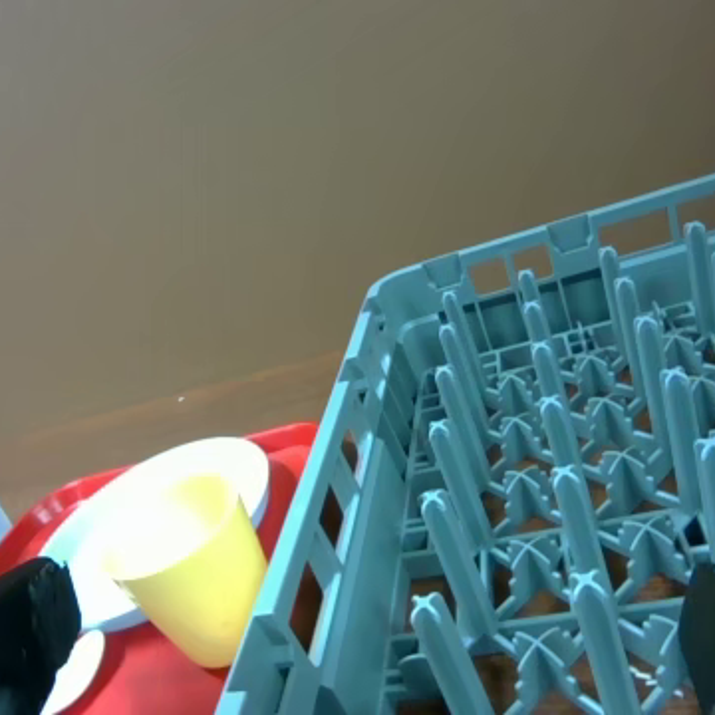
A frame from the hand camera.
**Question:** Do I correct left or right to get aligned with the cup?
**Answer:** left

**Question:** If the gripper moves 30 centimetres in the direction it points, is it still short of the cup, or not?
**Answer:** no

